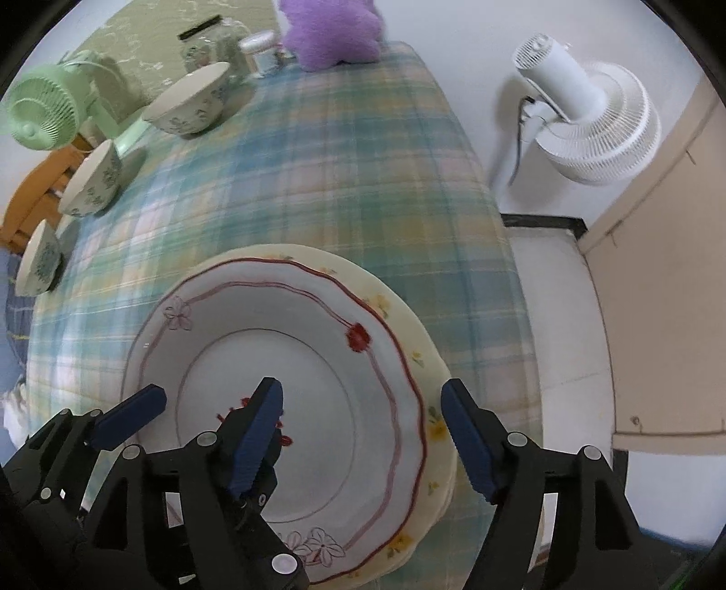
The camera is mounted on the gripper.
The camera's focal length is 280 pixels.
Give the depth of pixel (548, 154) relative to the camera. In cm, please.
Pixel (548, 154) sits 35.9 centimeters from the camera.
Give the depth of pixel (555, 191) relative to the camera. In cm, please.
Pixel (555, 191) sits 73.6 centimeters from the camera.
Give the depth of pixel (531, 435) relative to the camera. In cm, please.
Pixel (531, 435) sits 14.4 centimeters from the camera.
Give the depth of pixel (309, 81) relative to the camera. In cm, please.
Pixel (309, 81) sits 27.9 centimeters from the camera.
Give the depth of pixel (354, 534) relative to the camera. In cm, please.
Pixel (354, 534) sits 9.9 centimeters from the camera.
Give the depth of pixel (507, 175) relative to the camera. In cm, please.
Pixel (507, 175) sits 48.7 centimeters from the camera.
